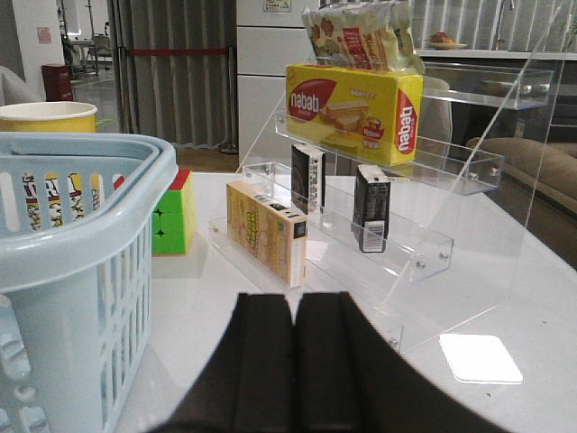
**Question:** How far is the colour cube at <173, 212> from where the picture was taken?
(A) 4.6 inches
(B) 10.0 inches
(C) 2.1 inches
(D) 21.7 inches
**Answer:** (D) 21.7 inches

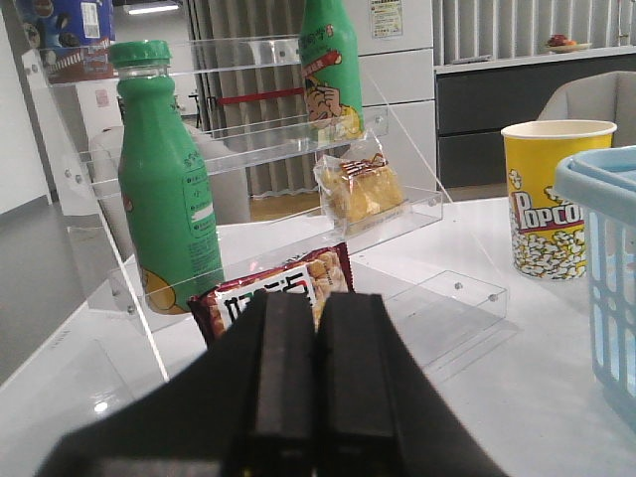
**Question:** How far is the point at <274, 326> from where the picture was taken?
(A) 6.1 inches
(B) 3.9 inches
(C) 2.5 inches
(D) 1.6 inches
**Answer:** (B) 3.9 inches

